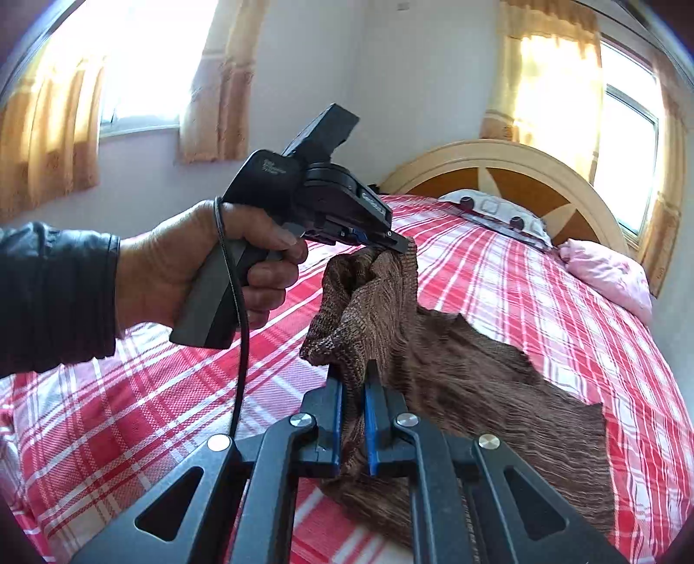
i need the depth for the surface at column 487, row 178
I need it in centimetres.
138.6 cm
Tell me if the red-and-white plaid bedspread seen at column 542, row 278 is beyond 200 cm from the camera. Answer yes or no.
no
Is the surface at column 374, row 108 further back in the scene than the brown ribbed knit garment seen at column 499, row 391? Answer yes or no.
yes
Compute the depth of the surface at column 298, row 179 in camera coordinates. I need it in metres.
0.152 m
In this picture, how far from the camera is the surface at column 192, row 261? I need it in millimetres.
148 mm
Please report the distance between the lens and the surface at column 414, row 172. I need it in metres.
1.663 m
